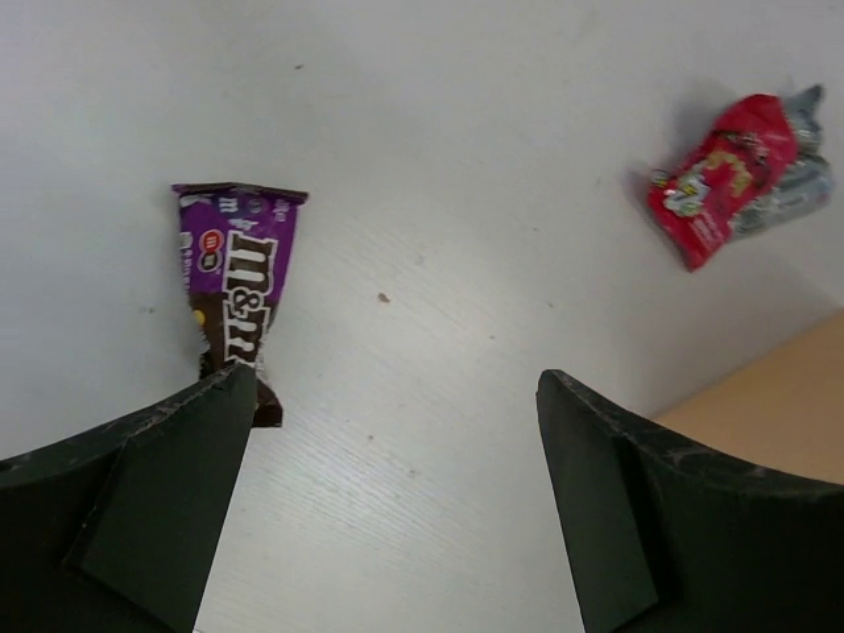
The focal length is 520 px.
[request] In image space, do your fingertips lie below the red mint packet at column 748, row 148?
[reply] yes
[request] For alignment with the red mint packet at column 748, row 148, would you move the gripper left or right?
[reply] right
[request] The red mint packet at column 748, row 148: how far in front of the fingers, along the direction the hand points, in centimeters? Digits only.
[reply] 20.5
